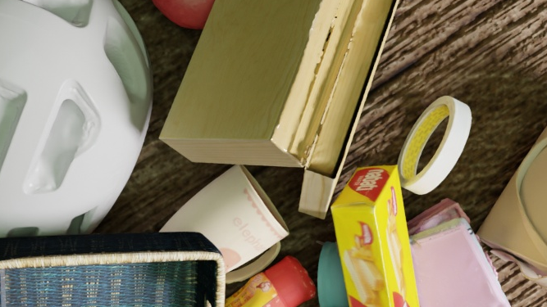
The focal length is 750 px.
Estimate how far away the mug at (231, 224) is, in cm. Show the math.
Opposite edges: (165, 231), (241, 165)
Actual span ≈ 9.6 cm
Span in pixels = √((241 - 165)² + (231 - 165)²) = 101 px
Depth = focal length × actual span / span in pixels = 750 × 9.6 / 101 = 71.3 cm
